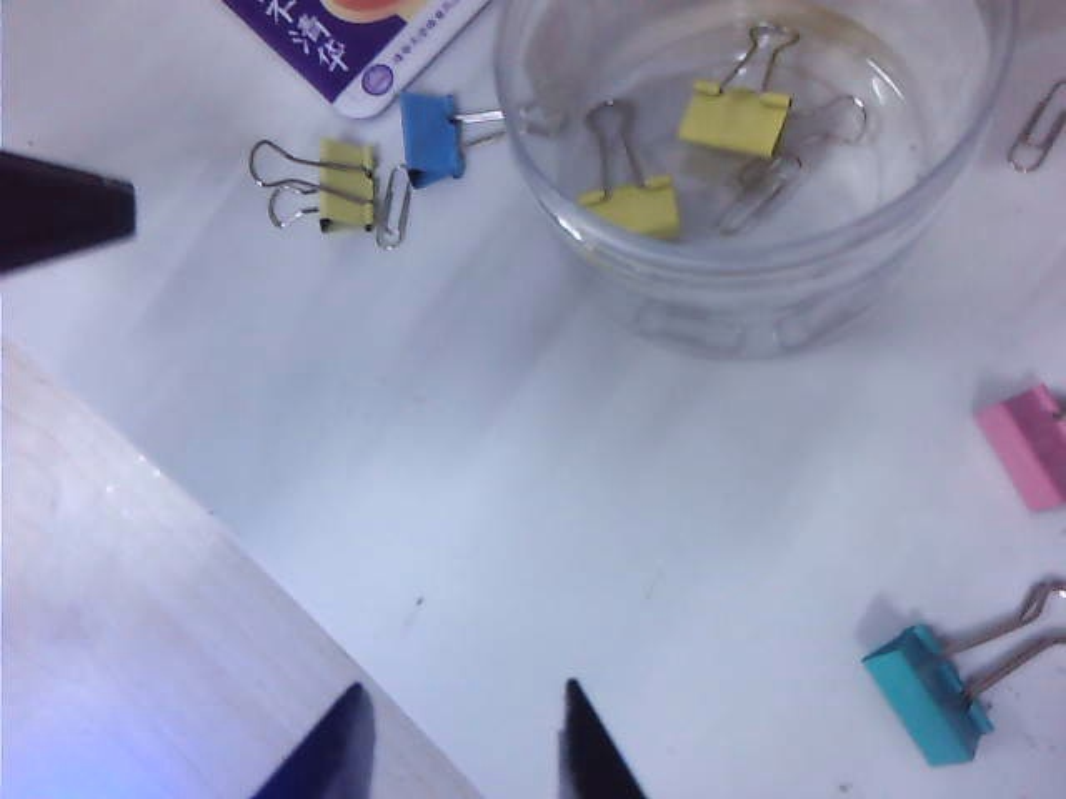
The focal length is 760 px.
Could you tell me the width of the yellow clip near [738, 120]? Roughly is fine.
About 17 mm

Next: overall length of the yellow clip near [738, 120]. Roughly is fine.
About 25 mm

